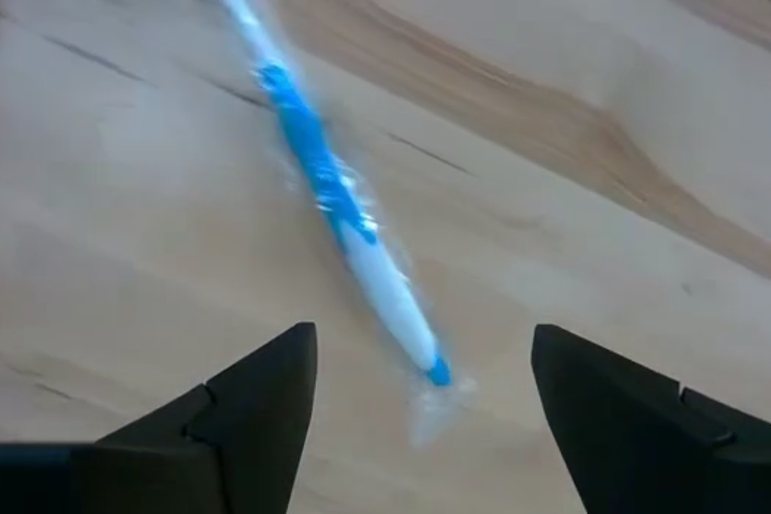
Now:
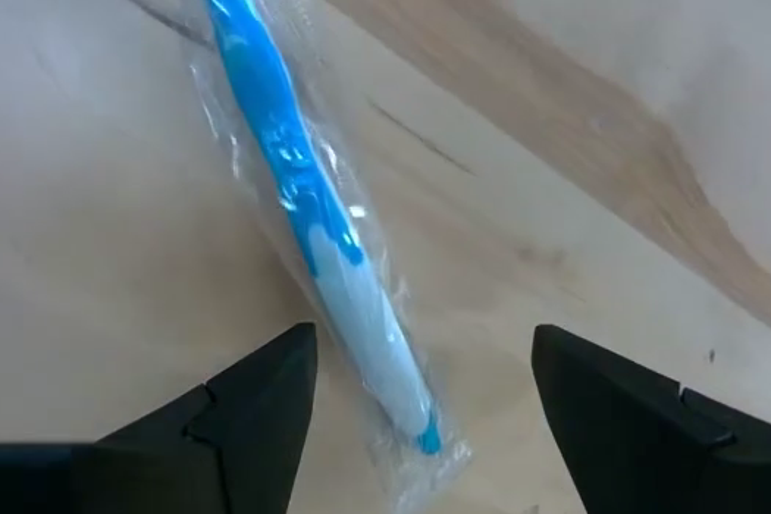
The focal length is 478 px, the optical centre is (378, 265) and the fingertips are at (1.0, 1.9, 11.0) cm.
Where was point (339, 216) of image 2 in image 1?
[358, 214]
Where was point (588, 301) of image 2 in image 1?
[567, 253]
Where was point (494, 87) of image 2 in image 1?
[468, 106]
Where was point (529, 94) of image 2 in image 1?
[496, 108]
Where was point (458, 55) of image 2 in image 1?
[438, 88]
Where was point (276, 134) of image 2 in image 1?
[313, 162]
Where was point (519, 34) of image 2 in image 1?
[480, 67]
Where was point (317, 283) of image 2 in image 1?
[347, 259]
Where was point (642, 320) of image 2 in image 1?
[618, 265]
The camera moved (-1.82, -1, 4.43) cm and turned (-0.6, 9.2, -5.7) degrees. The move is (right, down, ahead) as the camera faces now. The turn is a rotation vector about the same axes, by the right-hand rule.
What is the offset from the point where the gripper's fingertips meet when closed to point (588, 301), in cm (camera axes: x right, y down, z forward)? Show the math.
Match in image 1: (567, 253)
Lens distortion: small
Without the rotation = (567, 253) rotated by (0.6, -9.2, 5.7) degrees = (483, 263)
Disparity in x = 483 - 588 = -105 px
Pixels from centre = 483 - 378 = 105 px
Depth = (focal length × move right - pixels from centre × move ahead) / disparity = (478 × (-1.82) - 105 × 4.43) / (-105) = (-869.96 - 465.15) / (-105) = -1335.11 / (-105) = 12.7 cm
Right of the camera = (x - centre x) × depth / focal length = (588 - 378) × 12.7 / 478 = 5.6 cm
Down from the camera = (y - centre y) × depth / focal length = (301 - 265) × 12.7 / 478 = 1.0 cm
Offset = (right, down, depth) - fingertips = (5.6, 1.0, 12.7) - (1.0, 1.9, 11.0) = (4.6, -0.9, 1.7) cm
Would closing now pinch that exact spot? no
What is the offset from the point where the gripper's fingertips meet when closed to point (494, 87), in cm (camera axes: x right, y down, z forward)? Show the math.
Match in image 1: (468, 106)
Lens distortion: small
Without the rotation = (468, 106) rotated by (0.6, -9.2, 5.7) degrees = (406, 109)
Disparity in x = 406 - 494 = -88 px
Pixels from centre = 406 - 378 = 28 px
Depth = (focal length × move right - pixels from centre × move ahead) / disparity = (478 × (-1.82) - 28 × 4.43) / (-88) = (-869.96 - 124.04) / (-88) = -994 / (-88) = 11.3 cm
Right of the camera = (x - centre x) × depth / focal length = (494 - 378) × 11.3 / 478 = 2.7 cm
Down from the camera = (y - centre y) × depth / focal length = (87 - 265) × 11.3 / 478 = -4.2 cm
Offset = (right, down, depth) - fingertips = (2.7, -4.2, 11.3) - (1.0, 1.9, 11.0) = (1.7, -6.1, 0.3) cm
Would closing now pinch that exact spot? no
